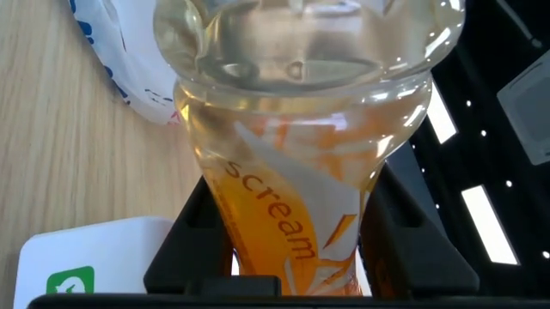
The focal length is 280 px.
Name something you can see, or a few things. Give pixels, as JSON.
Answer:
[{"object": "orange drink bottle", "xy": [296, 223]}]

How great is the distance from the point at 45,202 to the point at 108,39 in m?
0.117

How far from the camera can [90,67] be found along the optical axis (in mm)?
192

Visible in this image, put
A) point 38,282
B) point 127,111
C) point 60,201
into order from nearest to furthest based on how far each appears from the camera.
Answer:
point 38,282 → point 60,201 → point 127,111

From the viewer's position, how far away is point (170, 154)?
288mm

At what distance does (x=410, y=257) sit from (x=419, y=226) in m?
0.013

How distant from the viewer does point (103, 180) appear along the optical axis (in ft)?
0.582

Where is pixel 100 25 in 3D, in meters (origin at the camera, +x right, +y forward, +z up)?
(-0.117, 0.186, 0.087)

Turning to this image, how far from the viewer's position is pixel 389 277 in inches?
2.89

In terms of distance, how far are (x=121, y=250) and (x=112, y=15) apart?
0.528ft

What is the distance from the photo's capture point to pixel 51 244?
0.109 metres

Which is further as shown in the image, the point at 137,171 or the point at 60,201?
the point at 137,171

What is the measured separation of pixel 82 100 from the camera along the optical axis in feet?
0.574

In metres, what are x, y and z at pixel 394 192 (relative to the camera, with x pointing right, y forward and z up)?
(0.038, 0.092, -0.012)

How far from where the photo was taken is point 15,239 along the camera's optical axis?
4.53 inches

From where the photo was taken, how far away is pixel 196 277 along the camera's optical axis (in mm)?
66

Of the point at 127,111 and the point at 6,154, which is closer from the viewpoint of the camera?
the point at 6,154

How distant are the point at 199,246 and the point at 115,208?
0.137 meters
